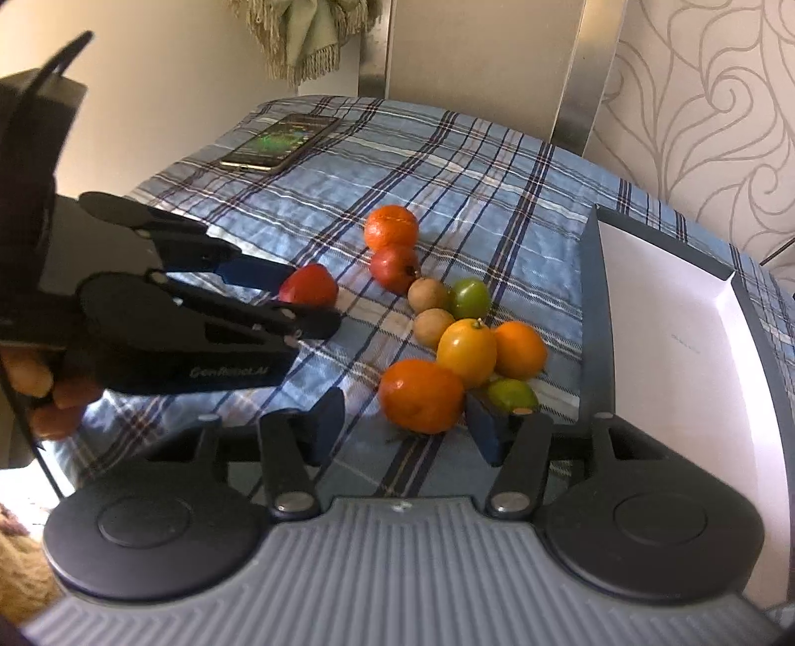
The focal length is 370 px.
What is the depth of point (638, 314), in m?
0.24
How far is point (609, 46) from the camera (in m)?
0.33
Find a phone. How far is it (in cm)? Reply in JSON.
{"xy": [269, 151], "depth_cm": 35.3}
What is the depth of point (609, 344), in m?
0.16
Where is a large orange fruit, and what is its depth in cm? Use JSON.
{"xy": [421, 395], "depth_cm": 14.9}
